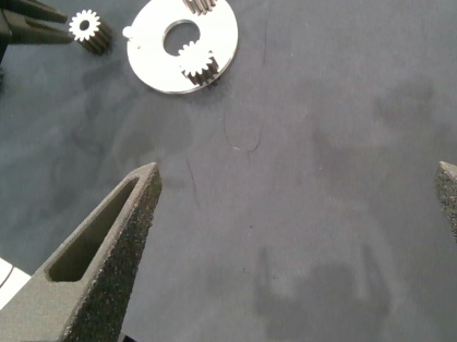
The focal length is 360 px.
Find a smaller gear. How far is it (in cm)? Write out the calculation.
Location: (91, 32)
Edges: (80, 42), (102, 21)
Size in the image = √((102 - 80)² + (42 - 21)²) = 30 px
Actual size ≈ 3.7 cm
Depth = focal length × actual size / size in the image = 360 × 3.7 / 30 = 44.4 cm
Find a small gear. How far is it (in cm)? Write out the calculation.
Location: (197, 62)
Edges: (190, 44), (205, 83)
Size in the image = √((205 - 190)² + (83 - 44)²) = 42 px
Actual size ≈ 4.5 cm
Depth = focal length × actual size / size in the image = 360 × 4.5 / 42 = 38.6 cm
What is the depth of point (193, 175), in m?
0.396
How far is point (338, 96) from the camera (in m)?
0.385
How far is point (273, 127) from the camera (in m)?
0.391
